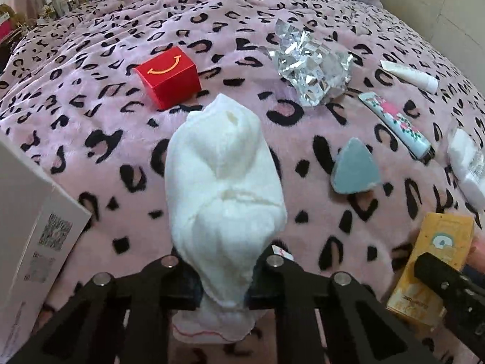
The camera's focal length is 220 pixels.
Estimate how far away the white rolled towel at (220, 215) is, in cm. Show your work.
Real size ≈ 4.5 cm
Edge pixels: (169, 225), (285, 203)
Apparent size = √((285 − 169)² + (225 − 203)²) = 118 px
Distance from the camera = focal length × real size ÷ apparent size = 220 × 4.5 ÷ 118 = 8.4 cm
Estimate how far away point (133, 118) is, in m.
0.206
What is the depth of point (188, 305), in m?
0.065
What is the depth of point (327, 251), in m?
0.135
